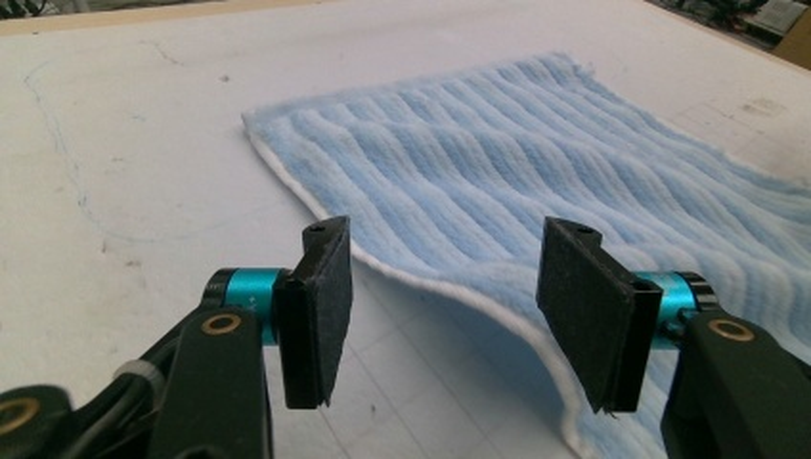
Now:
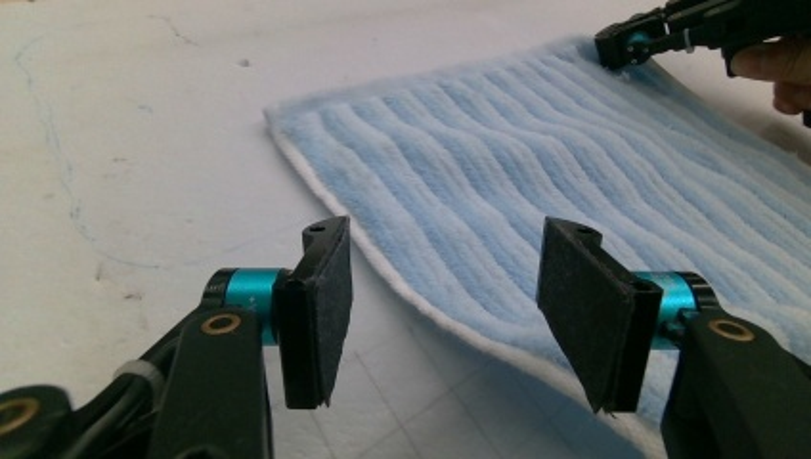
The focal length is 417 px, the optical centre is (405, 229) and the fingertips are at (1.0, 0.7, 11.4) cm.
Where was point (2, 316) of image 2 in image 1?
[27, 280]
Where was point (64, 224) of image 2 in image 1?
[73, 211]
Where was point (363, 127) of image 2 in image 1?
[325, 124]
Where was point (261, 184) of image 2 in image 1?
[238, 175]
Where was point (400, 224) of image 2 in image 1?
[355, 201]
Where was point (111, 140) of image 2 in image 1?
[110, 144]
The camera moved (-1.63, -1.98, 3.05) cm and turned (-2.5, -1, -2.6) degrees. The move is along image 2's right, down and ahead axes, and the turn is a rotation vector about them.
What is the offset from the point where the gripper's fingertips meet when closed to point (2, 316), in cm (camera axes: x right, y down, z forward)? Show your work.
In image 1: (27, 280)
Lens distortion: small
Corrected for the turn = (27, 280) rotated by (2.5, 1, 2.6) degrees = (40, 244)
Parallax in y = 244 - 316 = -72 px
Pixels from centre = 244 - 229 = 15 px
Depth = (focal length * move down - pixels from centre * move ahead) / parallax = (417 * (-1.98) - 15 * 3.05) / (-72) = (-825.66 - 45.75) / (-72) = -871.41 / (-72) = 12.1 cm
Right of the camera = (x - centre x) * depth / focal length = (2 - 405) * 12.1 / 417 = -11.7 cm
Down from the camera = (y - centre y) * depth / focal length = (316 - 229) * 12.1 / 417 = 2.5 cm
From the fingertips = (right, down, depth) - fingertips = (-11.7, 2.5, 12.1) - (1.0, 0.7, 11.4) = (-12.7, 1.8, 0.7) cm
Between the fingers? no
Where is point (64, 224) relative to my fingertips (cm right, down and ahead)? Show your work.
In image 1: (73, 211)
Lens distortion: small
Corrected for the turn = (73, 211) rotated by (2.5, 1, 2.6) degrees = (85, 178)
Parallax in y = 178 - 224 = -46 px
Pixels from centre = 178 - 229 = -51 px
Depth = (focal length * move down - pixels from centre * move ahead) / parallax = (417 * (-1.98) - (-51) * 3.05) / (-46) = (-825.66 - (-155.55)) / (-46) = -670.11 / (-46) = 14.6 cm
Right of the camera ~ -12.1 cm
Down from the camera ~ -0.2 cm
From the fingertips = (right, down, depth) - fingertips = (-12.1, -0.2, 14.6) - (1.0, 0.7, 11.4) = (-13.1, -0.9, 3.2) cm
Between the fingers? no
